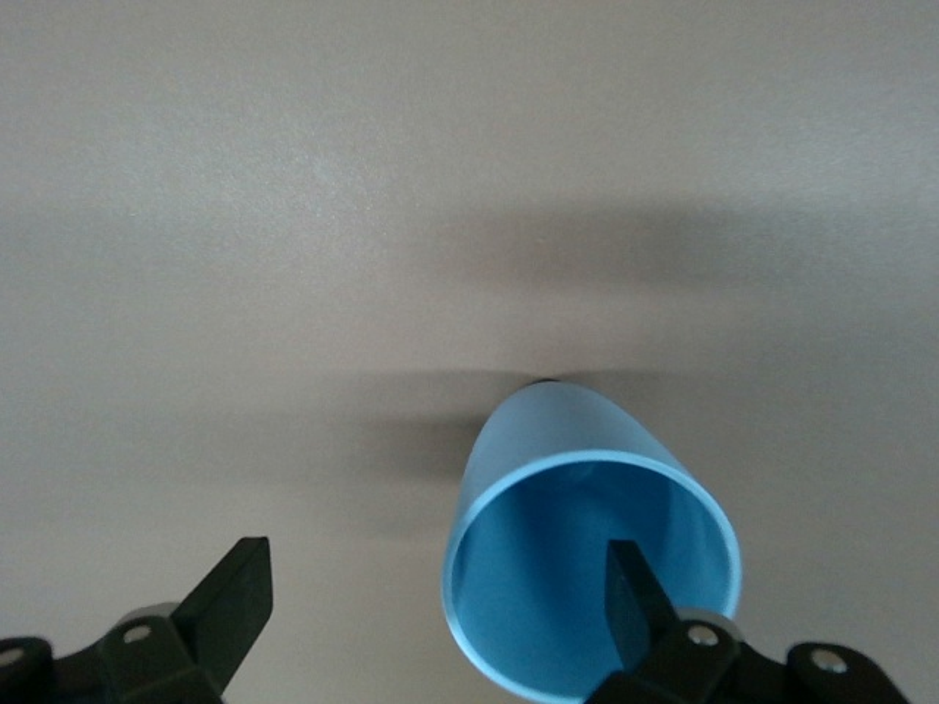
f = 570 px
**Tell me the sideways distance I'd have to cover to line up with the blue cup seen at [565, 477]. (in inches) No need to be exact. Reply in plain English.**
The left-right offset of the blue cup seen at [565, 477] with respect to the end effector is 2 inches right.

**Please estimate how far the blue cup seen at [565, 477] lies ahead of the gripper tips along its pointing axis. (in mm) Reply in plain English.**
Ignoring sideways offset, the blue cup seen at [565, 477] is ahead of the fingertips along the gripper's pointing direction by 84 millimeters.

